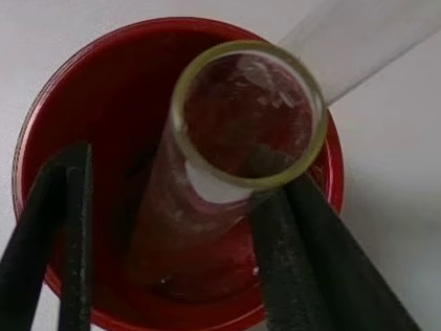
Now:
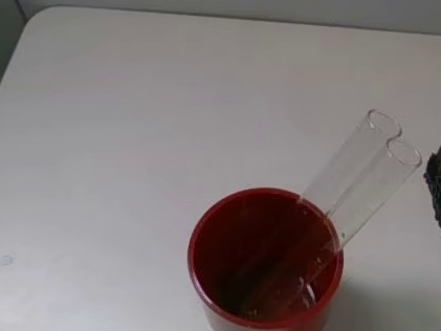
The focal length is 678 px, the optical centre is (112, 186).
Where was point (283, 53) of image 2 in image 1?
out of view
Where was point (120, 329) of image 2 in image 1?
out of view
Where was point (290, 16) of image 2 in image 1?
out of view
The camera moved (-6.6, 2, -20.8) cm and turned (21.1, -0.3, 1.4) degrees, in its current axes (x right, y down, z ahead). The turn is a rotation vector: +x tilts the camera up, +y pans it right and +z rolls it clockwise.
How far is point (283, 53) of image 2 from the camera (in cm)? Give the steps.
Match in image 1: out of view, so can't triangulate
Estimated depth ≈ 54.1 cm
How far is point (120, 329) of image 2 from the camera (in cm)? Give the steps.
Match in image 1: out of view, so can't triangulate
Estimated depth ≈ 46.0 cm
